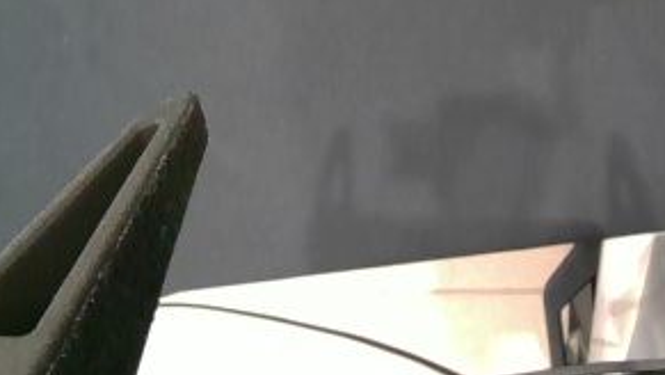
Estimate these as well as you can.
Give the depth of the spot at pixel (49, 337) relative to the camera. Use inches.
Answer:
approximately 3 in
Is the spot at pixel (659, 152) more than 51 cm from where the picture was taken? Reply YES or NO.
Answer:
NO
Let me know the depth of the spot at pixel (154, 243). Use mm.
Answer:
approximately 106 mm
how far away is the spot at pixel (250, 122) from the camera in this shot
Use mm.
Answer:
approximately 291 mm
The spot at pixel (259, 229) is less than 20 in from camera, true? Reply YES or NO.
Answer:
YES
